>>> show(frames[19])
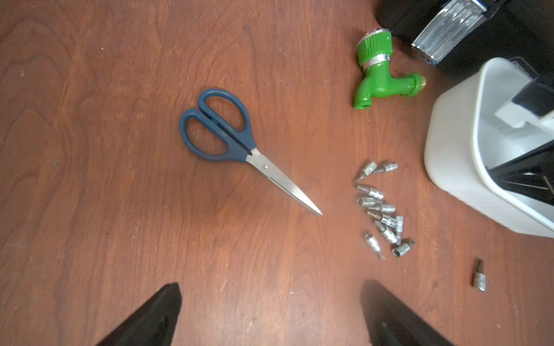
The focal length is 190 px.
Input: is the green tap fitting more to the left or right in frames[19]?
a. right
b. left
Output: a
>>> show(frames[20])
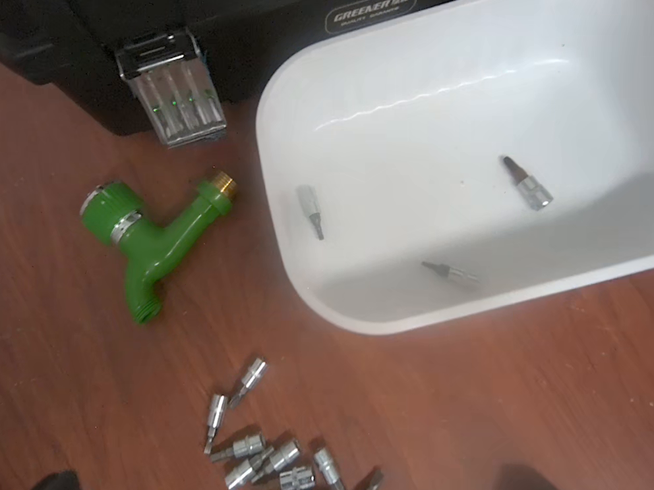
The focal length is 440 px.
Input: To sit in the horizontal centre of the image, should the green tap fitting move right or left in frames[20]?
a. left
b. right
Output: b
